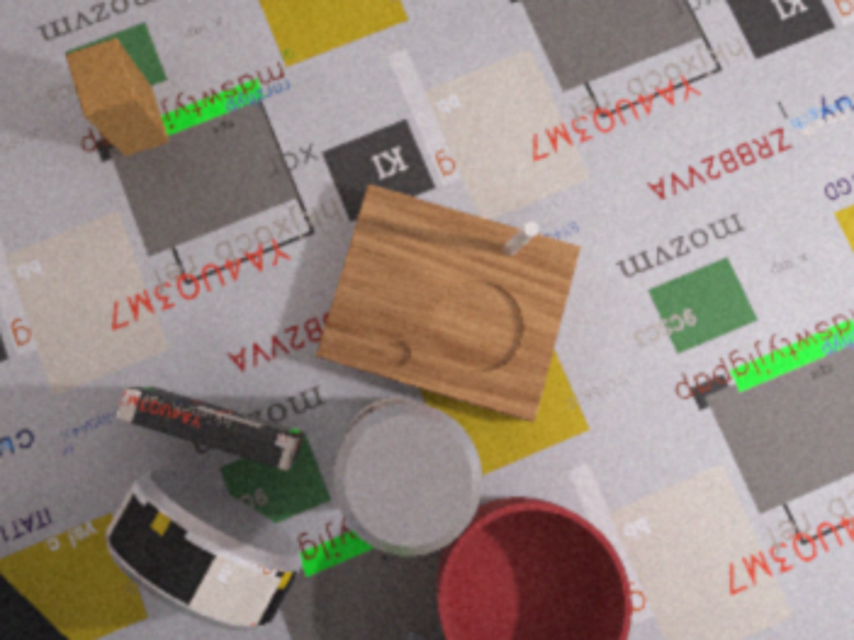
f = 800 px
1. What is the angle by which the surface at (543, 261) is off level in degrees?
0
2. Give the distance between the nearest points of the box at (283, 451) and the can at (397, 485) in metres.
0.021
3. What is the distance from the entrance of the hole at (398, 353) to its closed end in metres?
0.003
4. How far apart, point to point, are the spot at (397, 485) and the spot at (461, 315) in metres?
0.143
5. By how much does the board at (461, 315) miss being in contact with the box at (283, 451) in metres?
0.039
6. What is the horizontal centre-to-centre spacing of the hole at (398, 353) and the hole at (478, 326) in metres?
0.043
